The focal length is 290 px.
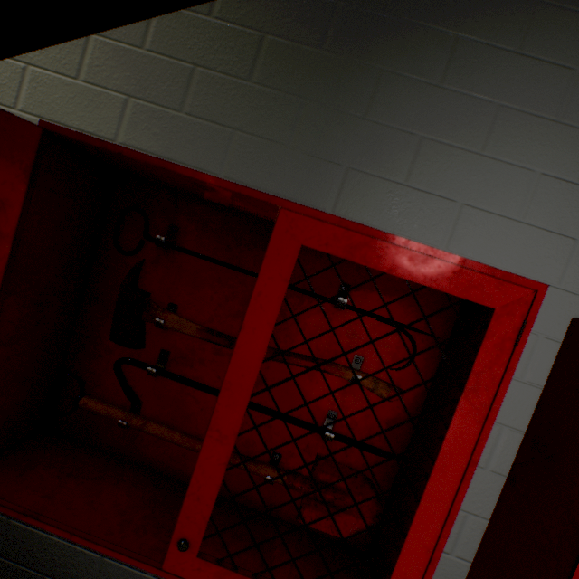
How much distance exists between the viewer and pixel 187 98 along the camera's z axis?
3.32 feet

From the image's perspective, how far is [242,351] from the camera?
73 centimetres

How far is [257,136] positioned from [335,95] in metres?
0.29

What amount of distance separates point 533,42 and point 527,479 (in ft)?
4.58

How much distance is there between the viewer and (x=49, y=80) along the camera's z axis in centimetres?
104

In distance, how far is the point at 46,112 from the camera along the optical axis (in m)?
1.05

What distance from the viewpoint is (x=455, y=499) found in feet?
2.33

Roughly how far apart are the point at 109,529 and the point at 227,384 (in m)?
0.57

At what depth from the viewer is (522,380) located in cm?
98

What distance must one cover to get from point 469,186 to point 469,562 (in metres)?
1.30

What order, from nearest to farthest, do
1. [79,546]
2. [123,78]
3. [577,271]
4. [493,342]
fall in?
[493,342] → [577,271] → [123,78] → [79,546]

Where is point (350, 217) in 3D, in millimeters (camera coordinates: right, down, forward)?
(209, -247, 993)

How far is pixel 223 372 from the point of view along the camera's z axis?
1037 millimetres

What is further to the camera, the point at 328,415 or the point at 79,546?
the point at 79,546

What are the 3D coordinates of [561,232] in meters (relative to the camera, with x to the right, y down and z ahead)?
(0.89, -0.19, 0.95)

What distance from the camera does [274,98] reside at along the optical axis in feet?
3.26

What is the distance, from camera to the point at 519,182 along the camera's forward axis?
95 centimetres

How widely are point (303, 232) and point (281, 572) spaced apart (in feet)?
3.28

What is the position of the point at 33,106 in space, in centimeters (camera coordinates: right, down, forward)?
(-93, -67, 105)

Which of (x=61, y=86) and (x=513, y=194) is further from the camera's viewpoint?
(x=61, y=86)

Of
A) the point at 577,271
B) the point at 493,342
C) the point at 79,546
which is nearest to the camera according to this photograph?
the point at 493,342

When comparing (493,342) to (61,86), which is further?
(61,86)

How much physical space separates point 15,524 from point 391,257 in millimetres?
1708
